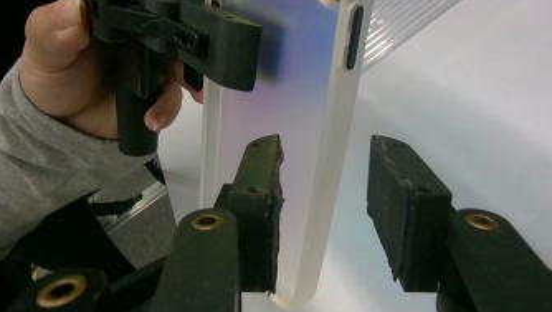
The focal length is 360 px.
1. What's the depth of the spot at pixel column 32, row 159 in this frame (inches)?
9.8in
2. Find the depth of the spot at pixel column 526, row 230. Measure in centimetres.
18.9cm
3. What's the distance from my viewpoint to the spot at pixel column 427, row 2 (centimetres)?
35.1cm
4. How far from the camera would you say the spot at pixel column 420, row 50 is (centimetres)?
31.5cm
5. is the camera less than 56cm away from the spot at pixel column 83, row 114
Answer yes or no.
Yes
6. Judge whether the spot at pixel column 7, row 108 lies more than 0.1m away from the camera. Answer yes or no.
Yes
